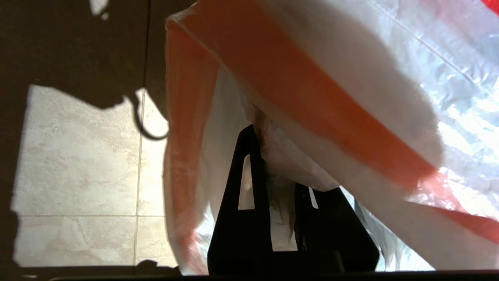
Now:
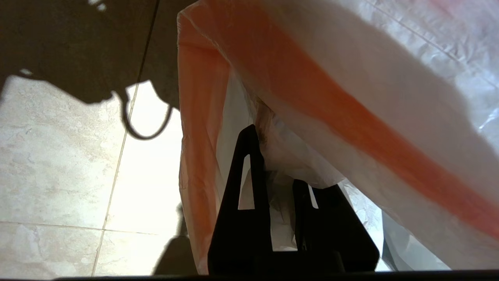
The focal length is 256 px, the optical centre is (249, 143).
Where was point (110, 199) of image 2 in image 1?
[138, 186]
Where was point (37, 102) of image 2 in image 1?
[57, 100]
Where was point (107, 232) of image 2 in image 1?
[140, 218]
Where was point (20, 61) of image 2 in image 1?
[36, 63]
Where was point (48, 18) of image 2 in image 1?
[52, 16]
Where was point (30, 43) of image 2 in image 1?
[40, 44]
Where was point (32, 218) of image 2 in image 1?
[72, 210]
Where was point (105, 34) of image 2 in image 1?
[106, 23]
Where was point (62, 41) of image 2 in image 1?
[68, 37]
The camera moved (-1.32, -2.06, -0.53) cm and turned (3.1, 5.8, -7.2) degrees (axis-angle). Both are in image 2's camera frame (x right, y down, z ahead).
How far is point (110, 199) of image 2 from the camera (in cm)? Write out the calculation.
In image 1: (138, 186)
Lens distortion: small
With the camera's turn undone = (138, 186) rotated by (-3.1, -5.8, 7.2) degrees = (99, 186)
Parallax in y = 186 − 199 = -13 px
Pixels from centre = 186 − 143 = 43 px
Depth = (focal length × move down − pixels from centre × move ahead) / parallax = (256 × (-2.06) − 43 × (-0.53)) / (-13) = (-527.36 − (-22.79)) / (-13) = -504.57 / (-13) = 38.8 cm
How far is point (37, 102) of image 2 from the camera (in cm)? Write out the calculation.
In image 1: (57, 100)
Lens distortion: small
With the camera's turn undone = (57, 100) rotated by (-3.1, -5.8, 7.2) degrees = (22, 84)
Parallax in y = 84 − 102 = -18 px
Pixels from centre = 84 − 143 = -59 px
Depth = (focal length × move down − pixels from centre × move ahead) / parallax = (256 × (-2.06) − (-59) × (-0.53)) / (-18) = (-527.36 − 31.27) / (-18) = -558.63 / (-18) = 31.0 cm
